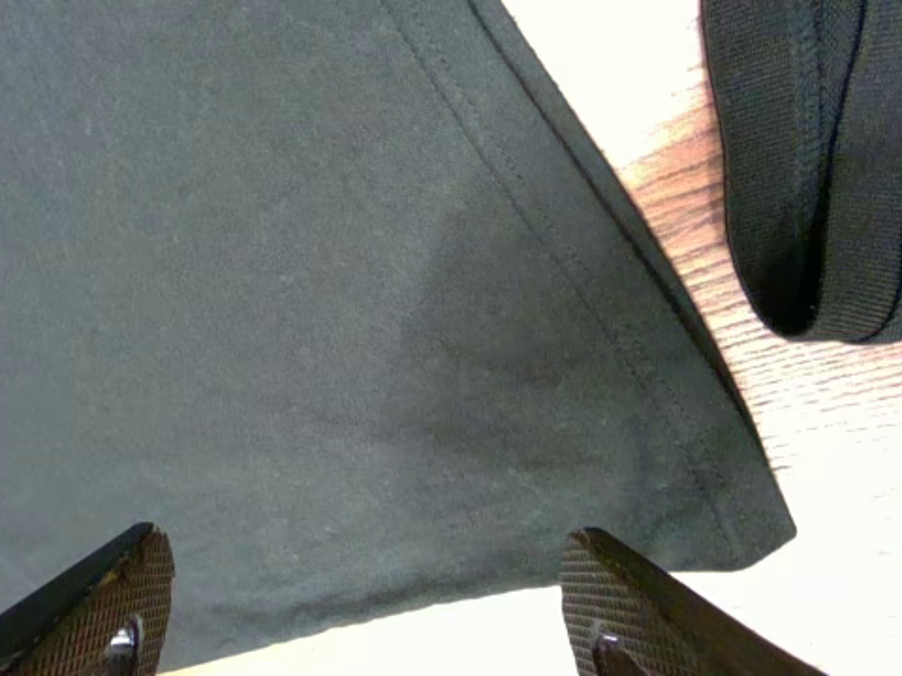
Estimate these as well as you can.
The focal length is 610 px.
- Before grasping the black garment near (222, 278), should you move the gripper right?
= No
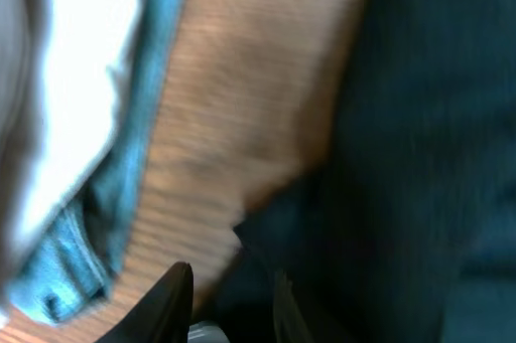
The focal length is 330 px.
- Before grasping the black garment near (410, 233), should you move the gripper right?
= Yes
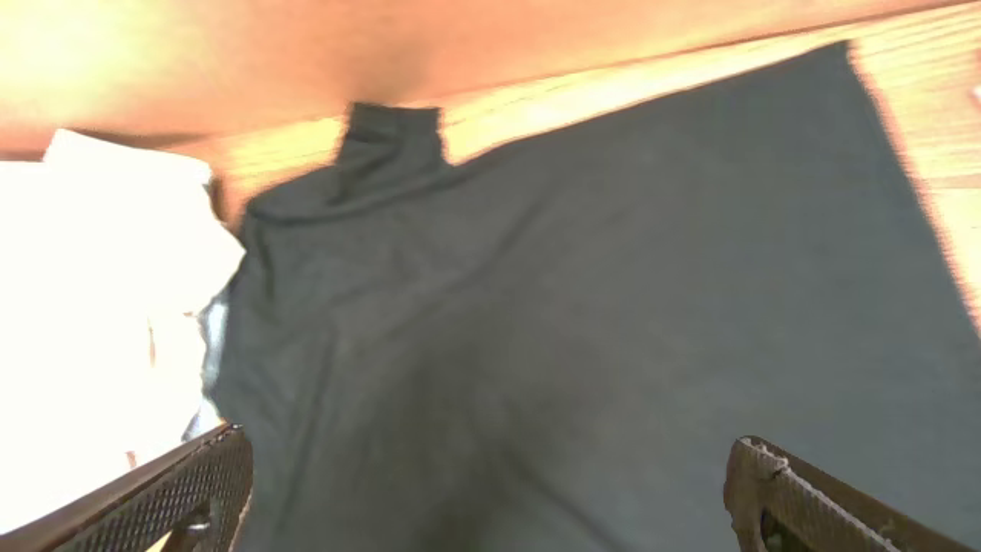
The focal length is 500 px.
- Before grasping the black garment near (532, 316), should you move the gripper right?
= Yes
